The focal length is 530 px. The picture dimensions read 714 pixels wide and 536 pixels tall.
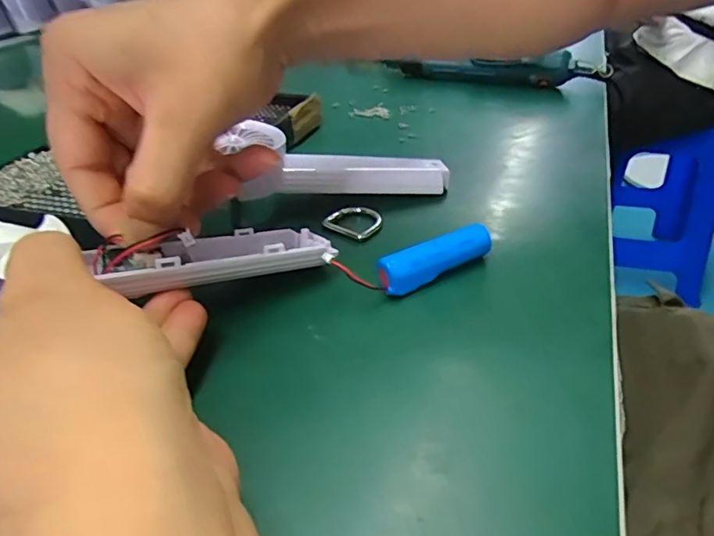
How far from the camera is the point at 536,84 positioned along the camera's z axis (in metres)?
0.538

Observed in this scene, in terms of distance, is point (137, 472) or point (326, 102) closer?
point (137, 472)

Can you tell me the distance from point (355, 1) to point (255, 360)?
17.7cm

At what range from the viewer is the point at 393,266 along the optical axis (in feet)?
0.868

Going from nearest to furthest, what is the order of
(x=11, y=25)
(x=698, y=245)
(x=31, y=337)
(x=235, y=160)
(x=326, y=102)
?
(x=31, y=337), (x=235, y=160), (x=326, y=102), (x=11, y=25), (x=698, y=245)

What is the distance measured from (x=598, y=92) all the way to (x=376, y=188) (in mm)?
330

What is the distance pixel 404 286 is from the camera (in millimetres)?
268

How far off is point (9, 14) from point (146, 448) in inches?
37.66

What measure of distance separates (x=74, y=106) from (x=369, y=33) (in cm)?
14.5

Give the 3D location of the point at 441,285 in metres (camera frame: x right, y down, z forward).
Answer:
(0.045, 0.009, 0.277)

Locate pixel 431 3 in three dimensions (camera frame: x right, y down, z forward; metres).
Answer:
(0.040, -0.142, 0.282)

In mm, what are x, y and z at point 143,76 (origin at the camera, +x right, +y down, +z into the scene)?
(-83, -75, 212)

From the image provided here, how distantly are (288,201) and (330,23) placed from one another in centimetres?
11.1

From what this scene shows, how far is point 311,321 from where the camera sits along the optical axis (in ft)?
0.845

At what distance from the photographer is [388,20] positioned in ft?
0.908

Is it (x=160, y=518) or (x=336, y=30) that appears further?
(x=336, y=30)

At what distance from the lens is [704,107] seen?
1102 millimetres

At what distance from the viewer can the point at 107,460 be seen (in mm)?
112

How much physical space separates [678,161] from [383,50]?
1.480 meters

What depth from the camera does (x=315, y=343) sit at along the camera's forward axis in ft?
0.823

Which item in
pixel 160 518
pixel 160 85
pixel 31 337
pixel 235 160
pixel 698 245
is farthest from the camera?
pixel 698 245

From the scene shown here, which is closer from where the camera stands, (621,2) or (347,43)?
(347,43)

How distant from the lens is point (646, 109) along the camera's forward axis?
44.27 inches
